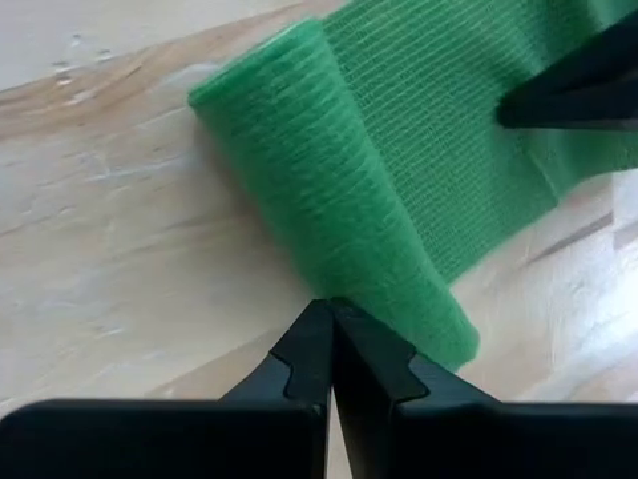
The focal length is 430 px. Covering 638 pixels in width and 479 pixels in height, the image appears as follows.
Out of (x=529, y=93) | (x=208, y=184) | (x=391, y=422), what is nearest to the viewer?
(x=391, y=422)

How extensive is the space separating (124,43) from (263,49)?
0.035 meters

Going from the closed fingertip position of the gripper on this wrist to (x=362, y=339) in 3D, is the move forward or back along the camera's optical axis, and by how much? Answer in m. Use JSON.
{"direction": "back", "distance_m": 0.030}

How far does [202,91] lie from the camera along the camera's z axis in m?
0.097

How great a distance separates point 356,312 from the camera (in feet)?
0.310

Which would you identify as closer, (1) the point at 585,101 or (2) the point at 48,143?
(2) the point at 48,143

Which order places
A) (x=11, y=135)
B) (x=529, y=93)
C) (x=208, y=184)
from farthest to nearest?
(x=529, y=93), (x=208, y=184), (x=11, y=135)

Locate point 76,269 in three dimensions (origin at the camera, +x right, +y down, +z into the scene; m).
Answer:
(-0.063, 0.008, 0.107)

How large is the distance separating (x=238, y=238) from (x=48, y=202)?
1.94 inches

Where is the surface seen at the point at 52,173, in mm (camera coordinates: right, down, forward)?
(-65, -16, 100)

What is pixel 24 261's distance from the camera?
102 millimetres

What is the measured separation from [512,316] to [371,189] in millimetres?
104

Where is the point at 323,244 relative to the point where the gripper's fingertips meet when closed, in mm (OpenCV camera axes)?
(-2, -19, 1)

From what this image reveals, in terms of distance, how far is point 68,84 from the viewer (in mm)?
97

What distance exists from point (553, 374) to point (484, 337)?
52mm

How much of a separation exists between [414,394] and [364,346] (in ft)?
0.056

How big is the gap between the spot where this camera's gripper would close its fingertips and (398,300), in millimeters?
20

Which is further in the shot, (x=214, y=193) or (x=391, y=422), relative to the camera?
(x=214, y=193)

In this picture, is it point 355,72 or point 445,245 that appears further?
point 445,245

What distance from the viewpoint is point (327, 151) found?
10.3 centimetres

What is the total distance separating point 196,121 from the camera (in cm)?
11.2

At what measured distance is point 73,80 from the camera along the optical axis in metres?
0.098

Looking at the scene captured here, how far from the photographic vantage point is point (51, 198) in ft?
0.332

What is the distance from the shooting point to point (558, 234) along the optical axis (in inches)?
7.08

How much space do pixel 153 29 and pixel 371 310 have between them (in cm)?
9.0

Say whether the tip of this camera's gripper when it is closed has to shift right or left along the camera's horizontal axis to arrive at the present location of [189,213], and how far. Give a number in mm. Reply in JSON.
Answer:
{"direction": "left", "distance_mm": 39}

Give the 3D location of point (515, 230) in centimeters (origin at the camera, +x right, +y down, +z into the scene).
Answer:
(7.3, -0.3, 16.6)
